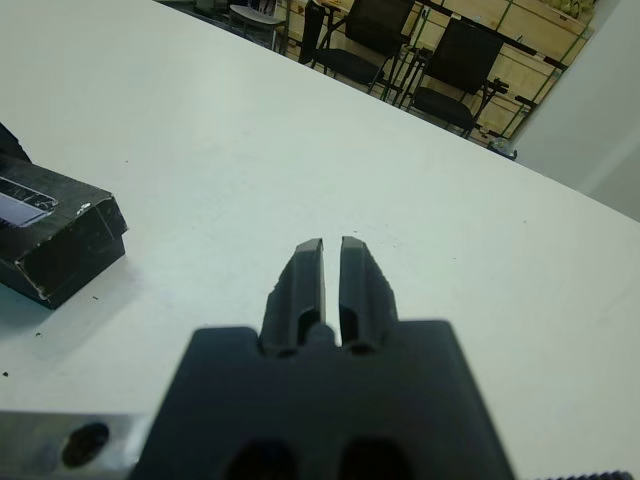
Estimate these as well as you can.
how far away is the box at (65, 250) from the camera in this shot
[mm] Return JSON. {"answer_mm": 145}
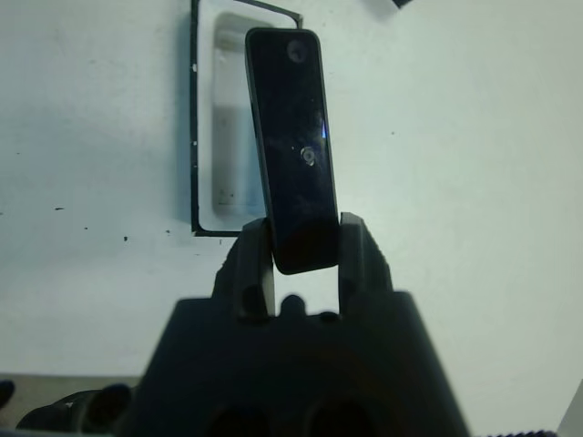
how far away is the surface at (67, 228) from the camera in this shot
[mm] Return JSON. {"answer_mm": 143}
